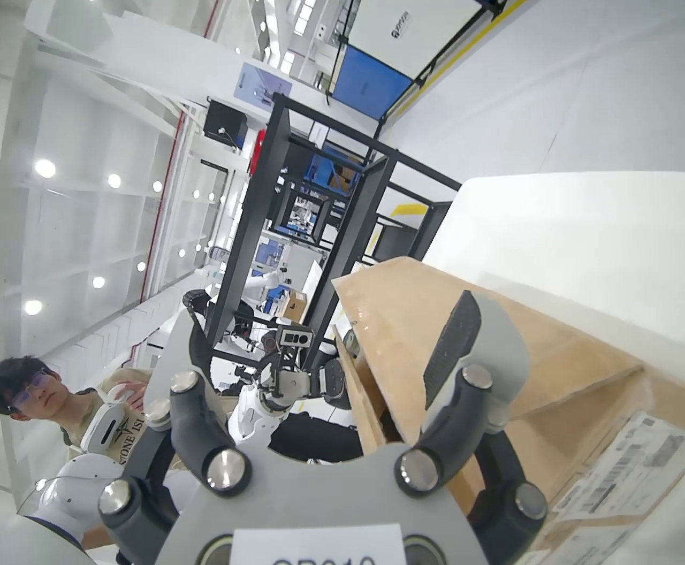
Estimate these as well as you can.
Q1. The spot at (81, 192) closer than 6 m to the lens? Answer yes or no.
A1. Yes

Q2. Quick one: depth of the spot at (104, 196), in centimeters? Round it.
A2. 397 cm

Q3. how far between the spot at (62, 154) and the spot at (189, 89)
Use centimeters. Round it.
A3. 188 cm

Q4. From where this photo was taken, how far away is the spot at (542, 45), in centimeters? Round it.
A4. 127 cm

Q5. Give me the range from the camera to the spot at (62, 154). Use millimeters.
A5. 3127 mm

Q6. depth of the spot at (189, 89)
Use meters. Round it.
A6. 3.22 m

